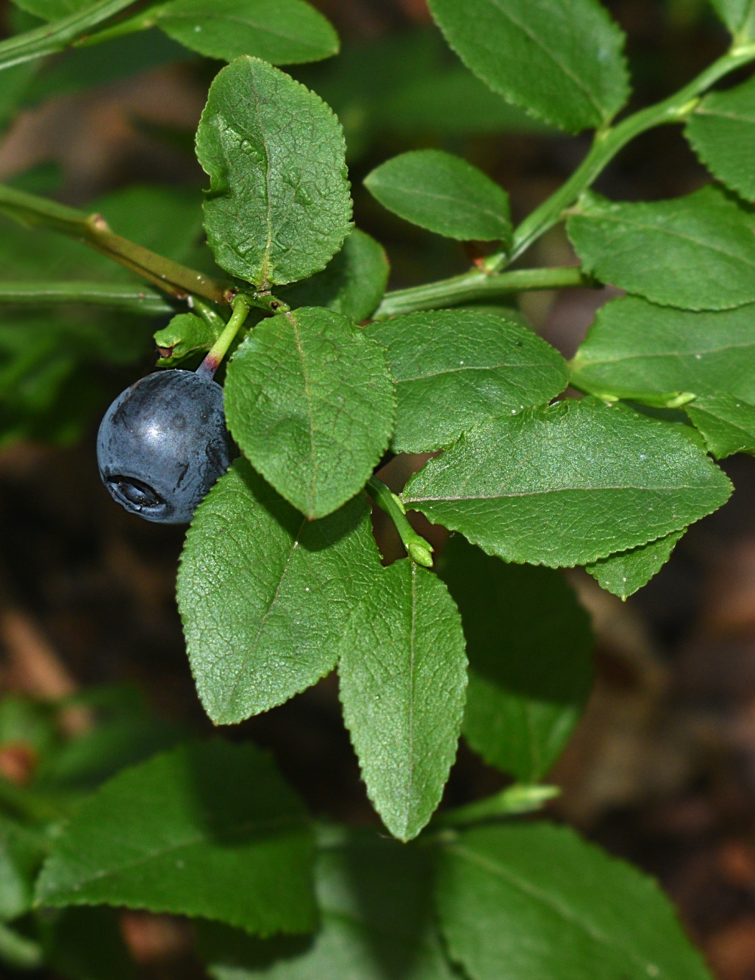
Along the camera's viewing axis, the small green leaflet at pixel (567, 482) is 10 centimeters out.
Along the camera's viewing axis, the spot at pixel (523, 651) is 14 centimeters out.
Along the camera's viewing axis, the blueberry at pixel (164, 445) is 9 centimeters out.
Along the camera's viewing axis, the out-of-focus leaf at pixel (190, 842) is 14 centimeters out.
Along the camera's viewing axis, the spot at pixel (543, 542) is 9 centimeters out.
Along the camera's viewing axis, the spot at pixel (517, 234) is 11 centimeters out.
